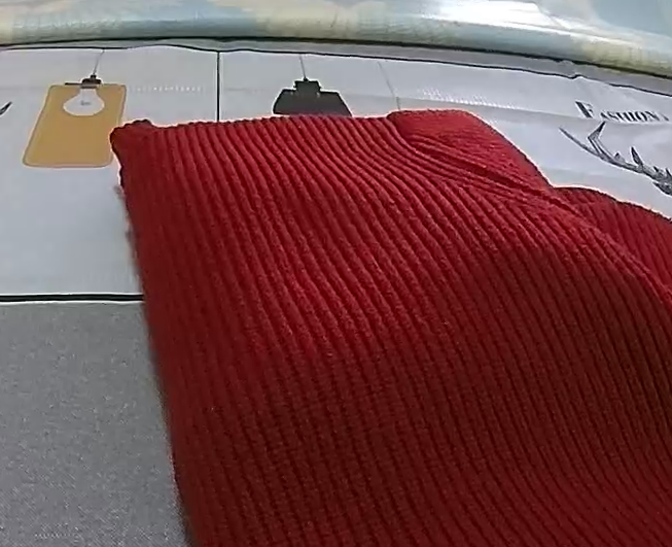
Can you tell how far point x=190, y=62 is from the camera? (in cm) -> 62.3 cm
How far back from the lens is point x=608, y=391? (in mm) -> 260 mm
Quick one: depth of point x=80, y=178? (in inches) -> 18.7 in
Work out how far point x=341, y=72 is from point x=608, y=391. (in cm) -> 43.8 cm
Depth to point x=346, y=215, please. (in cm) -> 31.4 cm
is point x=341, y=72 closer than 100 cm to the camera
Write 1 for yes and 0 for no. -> 1
